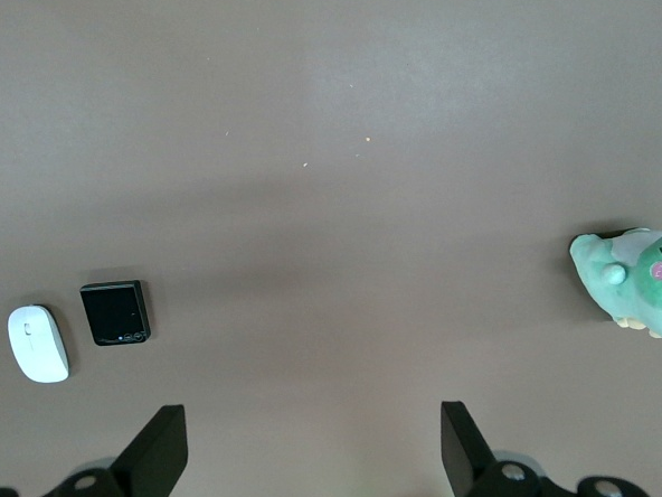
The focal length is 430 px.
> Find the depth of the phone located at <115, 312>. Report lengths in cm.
roughly 55.7cm
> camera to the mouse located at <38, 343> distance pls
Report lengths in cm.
roughly 56.1cm
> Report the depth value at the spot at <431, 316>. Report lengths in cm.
roughly 57.0cm
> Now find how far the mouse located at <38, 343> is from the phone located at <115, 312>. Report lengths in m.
roughly 0.108m
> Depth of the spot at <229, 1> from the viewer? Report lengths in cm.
roughly 47.6cm
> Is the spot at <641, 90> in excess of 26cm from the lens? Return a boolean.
true
